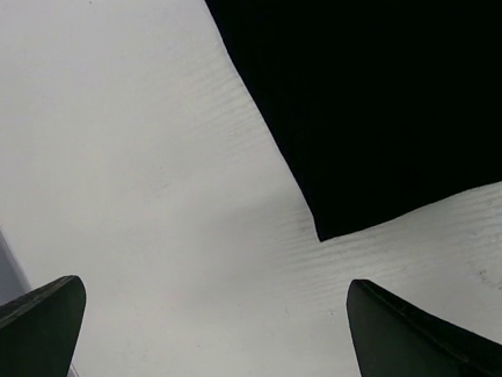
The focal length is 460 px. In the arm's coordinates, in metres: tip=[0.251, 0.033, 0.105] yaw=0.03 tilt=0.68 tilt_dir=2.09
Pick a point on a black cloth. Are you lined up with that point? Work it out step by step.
Black cloth: pixel (415, 75)
Going straight down, the gripper lands at: (286, 216)
Gap right in the picture ≈ 0.055 m
Gap up in the picture ≈ 0.068 m
Picture right, in the arm's axes = (cos(yaw), sin(yaw)) = (cos(0.03), sin(0.03)) = (1.000, 0.030)
Picture up, in the arm's axes = (-sin(yaw), cos(yaw)) = (-0.030, 1.000)
Move = gap right × picture right + gap up × picture up = 0.055 × (1.000, 0.030) + 0.068 × (-0.030, 1.000) = (0.053, 0.070) m
Target = tip + move = (0.251, 0.033) + (0.053, 0.070) = (0.304, 0.103) m
Length of the move = √(0.053² + 0.070²) = 0.088 m
Lined up (within 0.02 m)? 0.088 ≥ 0.02, so no
